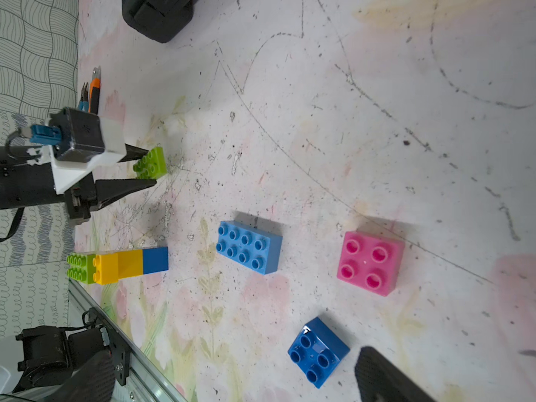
- Someone says the yellow brick seen at <105, 263> is nearer to the camera than the blue brick seen at <316, 351>. Are they right?
A: no B: yes
- A: no
- Someone named the side of the yellow brick seen at <105, 263> that the pink square is on and got it wrong. Which side did they name, left or right?
A: left B: right
- A: left
- Were the pink square swapped with the yellow brick seen at <105, 263>, would the pink square move toward the left side of the frame?
A: no B: yes
- B: yes
- Suppose the pink square were placed in the yellow brick seen at <105, 263>'s spot. Would it appear smaller in the camera image than it does now?
A: yes B: no
- A: yes
